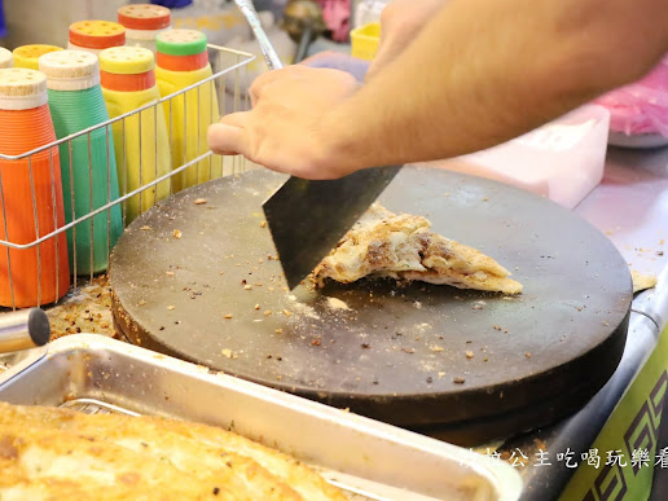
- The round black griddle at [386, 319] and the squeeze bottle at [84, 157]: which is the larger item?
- The round black griddle, at its longest.
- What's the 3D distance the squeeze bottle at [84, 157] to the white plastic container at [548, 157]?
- Best guess: 522 mm.
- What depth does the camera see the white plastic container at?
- It's roughly 1438 mm from the lens.
